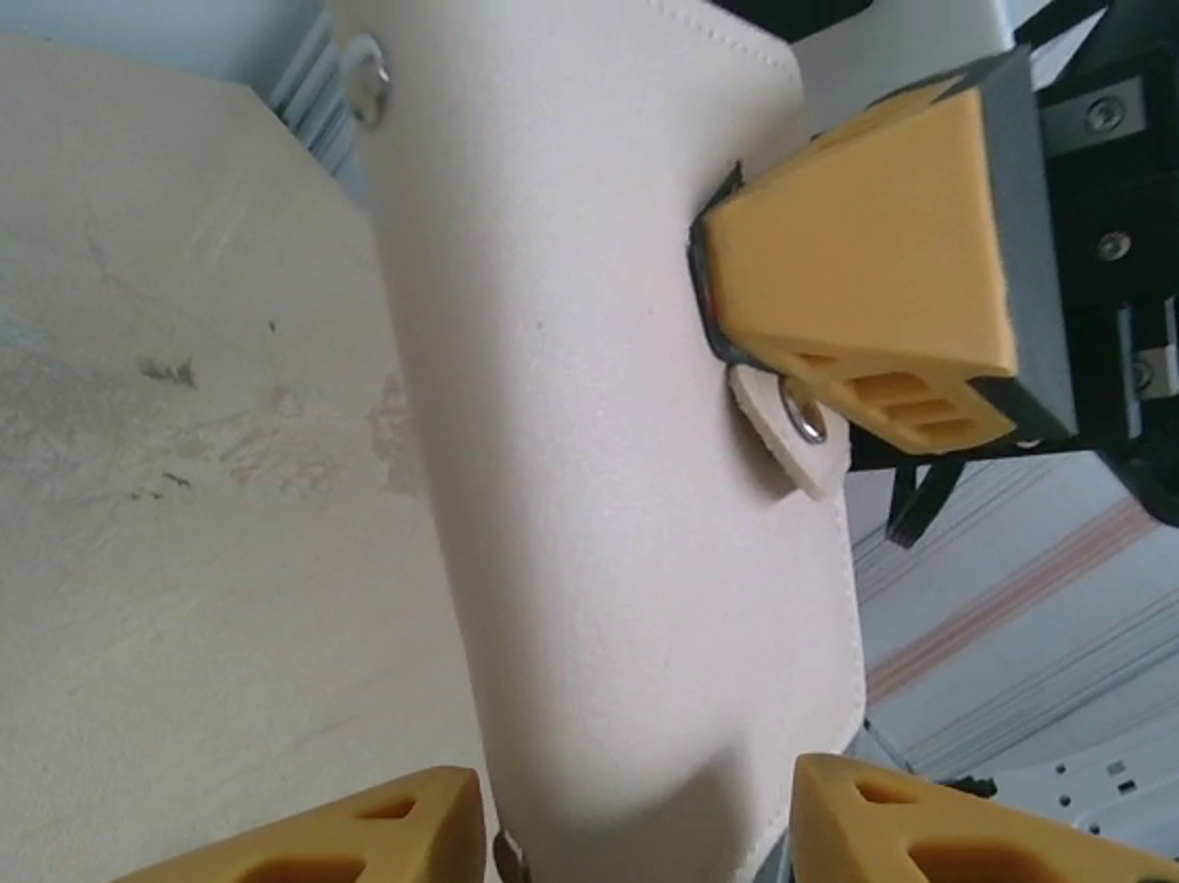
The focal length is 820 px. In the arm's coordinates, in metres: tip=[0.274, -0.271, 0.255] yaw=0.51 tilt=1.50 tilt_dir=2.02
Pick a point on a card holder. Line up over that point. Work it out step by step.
Card holder: pixel (589, 418)
Going straight down, the gripper lands at: (628, 792)
Offset right in the image: about -0.031 m
Offset up in the image: about 0.007 m
Image right, in the arm's axes = (cos(yaw), sin(yaw)) = (cos(0.51), sin(0.51)) = (0.873, 0.488)
Image up, in the arm's axes = (-sin(yaw), cos(yaw)) = (-0.488, 0.873)
Move = offset right * image right + offset up * image up = -0.031 * (0.873, 0.488) + 0.007 * (-0.488, 0.873) = (-0.030, -0.009) m
Goal = tip + move = (0.274, -0.271) + (-0.030, -0.009) = (0.244, -0.280) m
Length of the move = sqrt((-0.030)^2 + (-0.009)^2) = 0.031 m
Lined up before moving (within 0.02 m)? 0.031 >= 0.02, so no
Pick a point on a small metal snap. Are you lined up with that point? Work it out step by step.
Small metal snap: pixel (510, 858)
Going straight down, the gripper lands at: (628, 792)
Offset right in the image: about -0.010 m
Offset up in the image: about -0.009 m
Image right, in the arm's axes = (cos(yaw), sin(yaw)) = (cos(0.51), sin(0.51)) = (0.873, 0.488)
Image up, in the arm's axes = (-sin(yaw), cos(yaw)) = (-0.488, 0.873)
Move = offset right * image right + offset up * image up = -0.010 * (0.873, 0.488) + (-0.009) * (-0.488, 0.873) = (-0.004, -0.013) m
Goal = tip + move = (0.274, -0.271) + (-0.004, -0.013) = (0.270, -0.284) m
Length of the move = sqrt((-0.004)^2 + (-0.013)^2) = 0.014 m
Lined up (within 0.02 m)? 0.014 < 0.02, so yes
